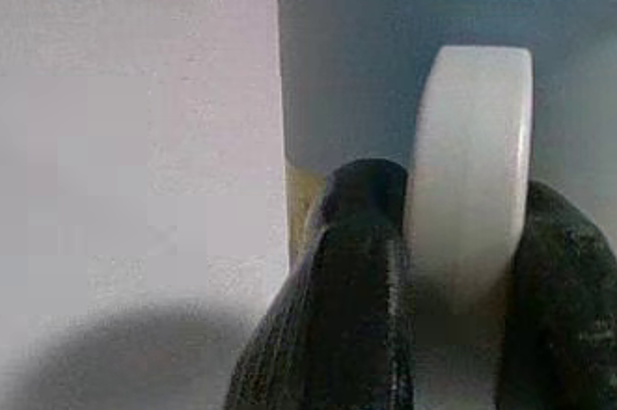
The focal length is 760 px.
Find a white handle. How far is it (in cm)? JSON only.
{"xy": [466, 192], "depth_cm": 7.7}
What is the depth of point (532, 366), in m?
0.068
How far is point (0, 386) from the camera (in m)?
0.183
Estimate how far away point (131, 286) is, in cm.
22.1
